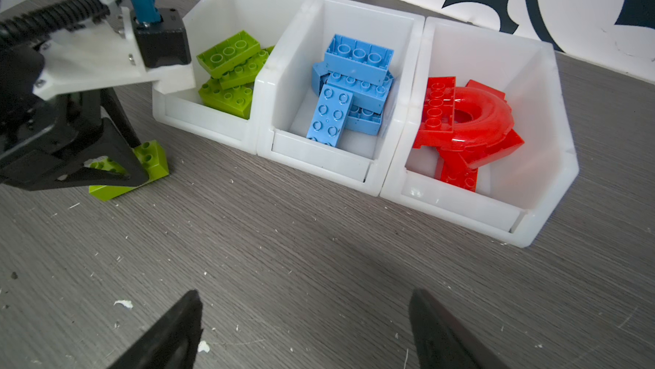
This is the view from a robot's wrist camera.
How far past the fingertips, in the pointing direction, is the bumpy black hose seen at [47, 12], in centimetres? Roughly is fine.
9 centimetres
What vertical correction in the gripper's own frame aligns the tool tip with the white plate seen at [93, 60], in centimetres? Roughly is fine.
up 7 centimetres
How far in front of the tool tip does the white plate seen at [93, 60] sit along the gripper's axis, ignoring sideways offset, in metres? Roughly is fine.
0.11 metres
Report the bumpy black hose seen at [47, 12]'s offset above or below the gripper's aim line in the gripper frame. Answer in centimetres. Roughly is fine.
up 9 centimetres
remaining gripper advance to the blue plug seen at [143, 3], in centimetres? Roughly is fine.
12 centimetres
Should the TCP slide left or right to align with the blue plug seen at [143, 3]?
left
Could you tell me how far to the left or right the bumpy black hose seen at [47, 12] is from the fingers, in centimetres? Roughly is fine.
left 13 centimetres
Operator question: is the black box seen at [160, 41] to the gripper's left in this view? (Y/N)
Y
